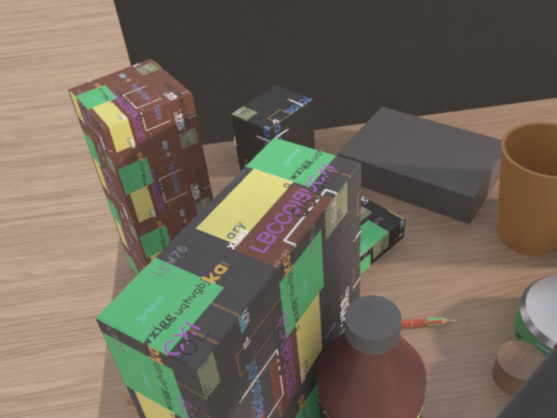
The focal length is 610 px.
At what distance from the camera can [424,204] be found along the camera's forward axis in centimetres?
63.6

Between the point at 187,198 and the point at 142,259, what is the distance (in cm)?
7.0

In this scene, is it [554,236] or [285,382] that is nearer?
[285,382]

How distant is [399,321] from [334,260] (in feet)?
0.173

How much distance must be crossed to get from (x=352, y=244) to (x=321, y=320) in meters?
0.050

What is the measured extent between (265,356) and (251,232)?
0.063 m

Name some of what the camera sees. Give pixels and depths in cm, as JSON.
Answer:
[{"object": "cylinder", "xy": [515, 365], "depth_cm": 46.8}, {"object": "cup", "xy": [528, 189], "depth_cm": 52.3}, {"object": "box", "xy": [244, 293], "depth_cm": 27.9}]

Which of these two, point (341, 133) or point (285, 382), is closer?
point (285, 382)

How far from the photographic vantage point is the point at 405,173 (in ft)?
2.062

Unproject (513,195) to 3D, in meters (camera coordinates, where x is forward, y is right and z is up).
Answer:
(0.543, 0.208, 0.012)

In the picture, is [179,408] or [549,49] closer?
[179,408]

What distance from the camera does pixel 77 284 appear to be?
1.642m

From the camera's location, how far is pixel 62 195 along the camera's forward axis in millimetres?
1933

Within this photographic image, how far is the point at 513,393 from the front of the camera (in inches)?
18.61

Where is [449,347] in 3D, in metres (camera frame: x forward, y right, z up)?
(0.513, 0.143, -0.116)

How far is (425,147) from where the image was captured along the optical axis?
2.160ft

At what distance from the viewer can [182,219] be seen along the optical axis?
52.6 cm

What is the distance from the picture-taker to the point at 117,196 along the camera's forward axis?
502 mm
